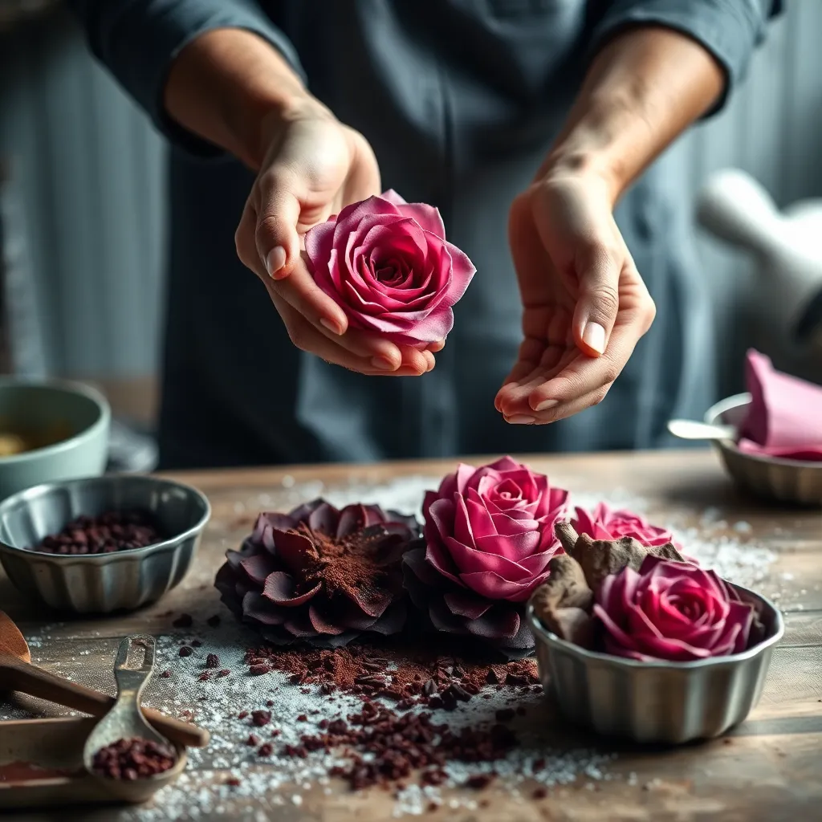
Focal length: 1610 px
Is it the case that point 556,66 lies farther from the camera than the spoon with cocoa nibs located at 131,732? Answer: Yes.
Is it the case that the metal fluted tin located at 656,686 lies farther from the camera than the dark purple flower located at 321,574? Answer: No.
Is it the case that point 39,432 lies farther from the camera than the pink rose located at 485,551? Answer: Yes.
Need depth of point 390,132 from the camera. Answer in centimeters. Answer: 128.1 cm.
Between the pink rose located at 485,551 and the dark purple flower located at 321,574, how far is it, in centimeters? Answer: 9.6 cm.
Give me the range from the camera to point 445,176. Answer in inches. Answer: 51.2 in.
